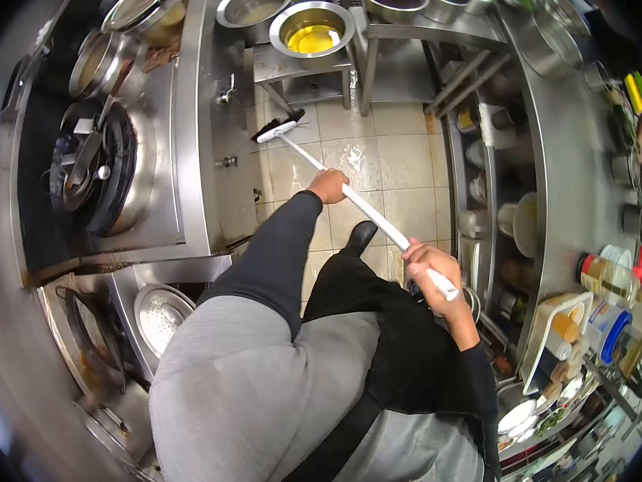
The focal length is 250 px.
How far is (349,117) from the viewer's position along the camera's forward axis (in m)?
1.251

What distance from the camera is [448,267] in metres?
0.335

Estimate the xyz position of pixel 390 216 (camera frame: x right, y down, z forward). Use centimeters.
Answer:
(38.2, -13.4, 133.3)

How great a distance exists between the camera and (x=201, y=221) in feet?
1.930

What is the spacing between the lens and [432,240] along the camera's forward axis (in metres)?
1.306

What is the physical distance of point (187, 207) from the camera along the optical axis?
0.589 m

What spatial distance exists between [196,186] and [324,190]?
33.4 centimetres

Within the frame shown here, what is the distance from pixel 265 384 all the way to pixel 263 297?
0.090 m

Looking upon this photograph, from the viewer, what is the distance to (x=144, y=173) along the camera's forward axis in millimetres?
618

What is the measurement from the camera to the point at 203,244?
1.961 feet

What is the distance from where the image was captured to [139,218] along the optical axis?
671mm

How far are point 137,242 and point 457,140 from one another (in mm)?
1479

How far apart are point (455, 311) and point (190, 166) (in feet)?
2.218

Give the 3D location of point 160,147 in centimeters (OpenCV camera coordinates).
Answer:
(-51.0, -30.1, 62.6)

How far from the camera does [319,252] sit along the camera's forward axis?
4.526 feet

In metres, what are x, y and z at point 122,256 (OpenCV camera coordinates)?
(-0.694, 0.052, 0.663)

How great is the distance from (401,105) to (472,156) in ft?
1.641
